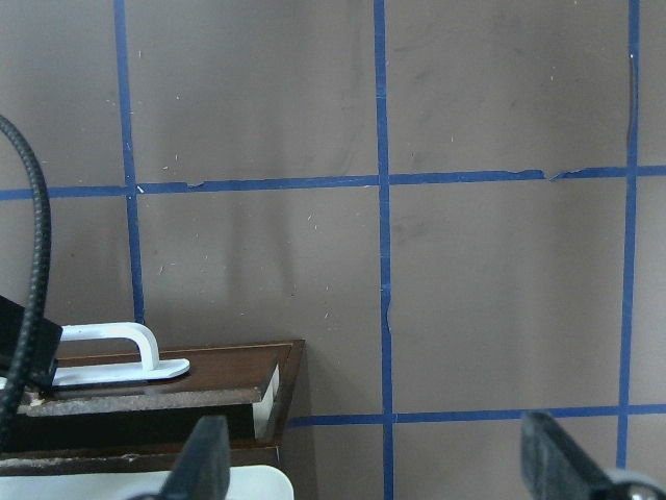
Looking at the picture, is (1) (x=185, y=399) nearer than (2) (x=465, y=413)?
Yes

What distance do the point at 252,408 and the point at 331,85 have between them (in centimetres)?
29.9

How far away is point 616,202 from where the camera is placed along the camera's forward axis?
18.30 inches

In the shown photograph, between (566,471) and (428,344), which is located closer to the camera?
(566,471)

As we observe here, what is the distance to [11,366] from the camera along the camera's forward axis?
0.24 m

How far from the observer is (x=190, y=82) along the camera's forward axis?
45.3 cm

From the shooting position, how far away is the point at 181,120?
45.7 centimetres

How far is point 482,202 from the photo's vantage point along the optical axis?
46.5 centimetres

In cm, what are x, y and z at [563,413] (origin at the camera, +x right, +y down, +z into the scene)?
(23.1, 16.3, 48.7)

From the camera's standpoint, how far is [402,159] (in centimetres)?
46.1

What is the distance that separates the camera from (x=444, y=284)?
47.4 cm

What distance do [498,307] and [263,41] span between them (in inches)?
13.38

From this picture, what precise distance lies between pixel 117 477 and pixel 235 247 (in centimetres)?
24.1

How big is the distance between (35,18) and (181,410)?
39.0 centimetres

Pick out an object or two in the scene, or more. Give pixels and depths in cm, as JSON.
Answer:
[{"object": "drawer", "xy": [157, 401], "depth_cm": 30.6}]

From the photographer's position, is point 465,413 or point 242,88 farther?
point 465,413

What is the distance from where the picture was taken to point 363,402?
0.49 metres

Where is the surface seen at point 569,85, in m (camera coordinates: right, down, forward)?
(0.221, -0.156, 0.453)
